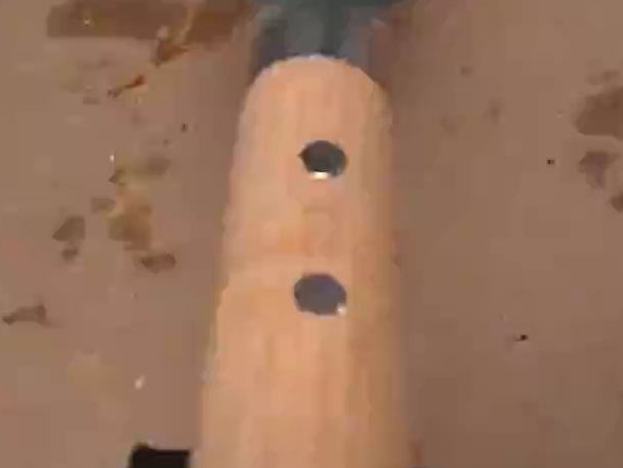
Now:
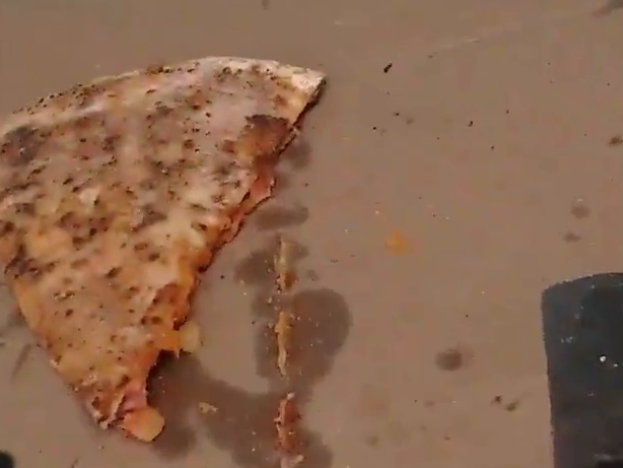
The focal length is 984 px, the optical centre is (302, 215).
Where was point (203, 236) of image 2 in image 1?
out of view
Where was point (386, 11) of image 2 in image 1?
out of view
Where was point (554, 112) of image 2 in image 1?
out of view
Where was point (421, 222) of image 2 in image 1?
out of view
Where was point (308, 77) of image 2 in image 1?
out of view
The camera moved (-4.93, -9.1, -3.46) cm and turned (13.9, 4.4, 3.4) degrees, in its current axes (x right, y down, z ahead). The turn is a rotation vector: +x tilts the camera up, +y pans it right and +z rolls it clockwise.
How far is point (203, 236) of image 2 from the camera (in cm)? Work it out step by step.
In image 1: out of view, so can't triangulate
Depth ≈ 39.8 cm
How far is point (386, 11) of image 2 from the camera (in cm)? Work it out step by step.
In image 1: out of view, so can't triangulate
Depth ≈ 50.3 cm
